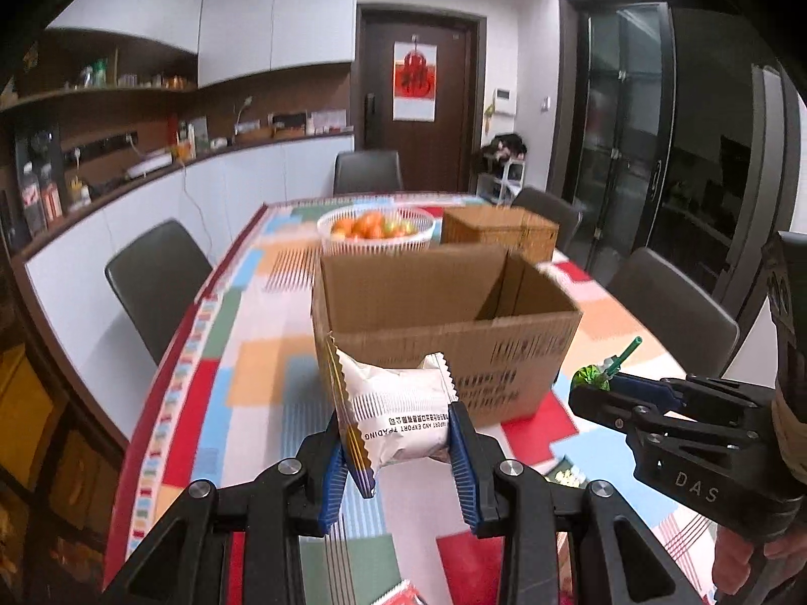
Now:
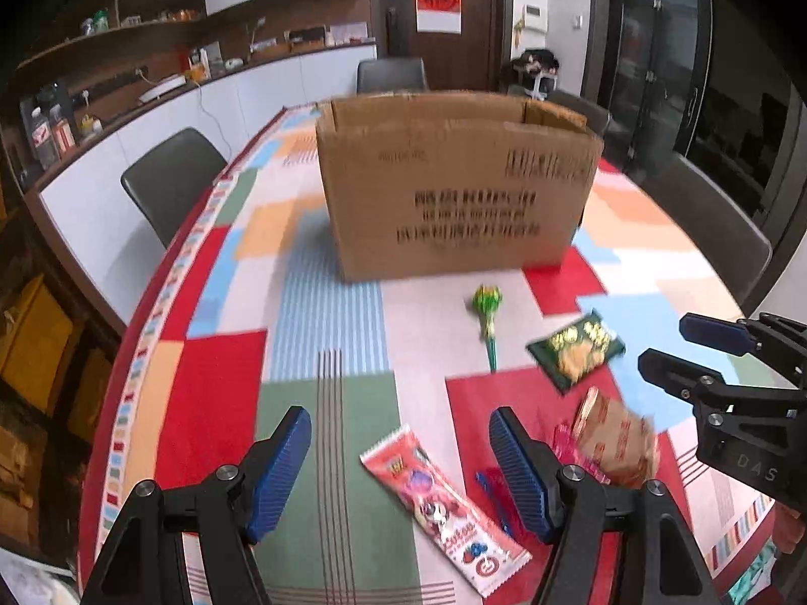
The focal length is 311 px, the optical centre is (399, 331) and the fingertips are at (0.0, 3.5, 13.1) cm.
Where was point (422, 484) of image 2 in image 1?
out of view
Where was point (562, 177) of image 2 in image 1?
[542, 353]
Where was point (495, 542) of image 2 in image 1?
out of view
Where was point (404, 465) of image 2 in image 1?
out of view
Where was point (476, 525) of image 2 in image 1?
out of view
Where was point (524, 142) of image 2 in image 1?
[510, 333]
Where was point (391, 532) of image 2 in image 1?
out of view
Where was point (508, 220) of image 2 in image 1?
[490, 395]
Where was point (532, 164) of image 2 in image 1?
[515, 350]
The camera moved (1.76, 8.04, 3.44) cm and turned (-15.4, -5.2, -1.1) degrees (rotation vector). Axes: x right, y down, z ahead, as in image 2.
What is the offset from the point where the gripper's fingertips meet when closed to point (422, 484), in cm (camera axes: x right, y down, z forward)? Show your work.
Same point in image 1: out of view, so can't triangulate
Depth by eye ≈ 17.4 cm
Right of the camera ≈ 1.4 cm
Down from the camera ≈ 9.4 cm
From the fingertips = (right, down, depth) - fingertips = (1.4, 9.4, 17.4) - (0.0, 3.5, 13.1) = (1.4, 5.9, 4.3) cm
Between the fingers? no
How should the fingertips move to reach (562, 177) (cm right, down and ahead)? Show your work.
Same point in image 1: (542, 353)
Lens distortion: too large to triangulate
Depth by eye ≈ 20.5 cm
Right of the camera ≈ 13.3 cm
Down from the camera ≈ -12.6 cm
From the fingertips = (right, down, depth) - fingertips = (13.3, -12.6, 20.5) - (0.0, 3.5, 13.1) = (13.3, -16.1, 7.4) cm
Between the fingers? no
